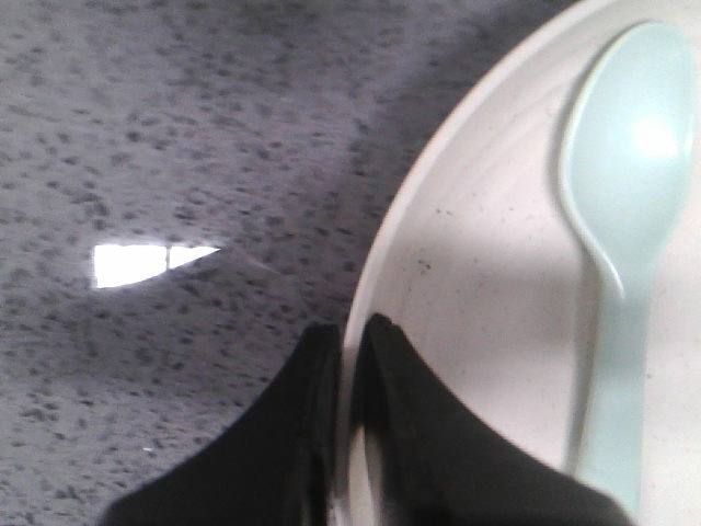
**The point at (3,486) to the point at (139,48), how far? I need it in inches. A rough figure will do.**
4 inches

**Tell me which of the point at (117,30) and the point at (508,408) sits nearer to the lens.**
the point at (117,30)

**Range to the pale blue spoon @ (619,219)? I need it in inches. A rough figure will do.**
5 inches

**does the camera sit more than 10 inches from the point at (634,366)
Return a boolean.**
false

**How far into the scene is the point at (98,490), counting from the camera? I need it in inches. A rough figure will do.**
5 inches

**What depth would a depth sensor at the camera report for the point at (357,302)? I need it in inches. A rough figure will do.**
5 inches

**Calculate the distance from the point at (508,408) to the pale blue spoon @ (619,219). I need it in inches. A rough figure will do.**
2 inches

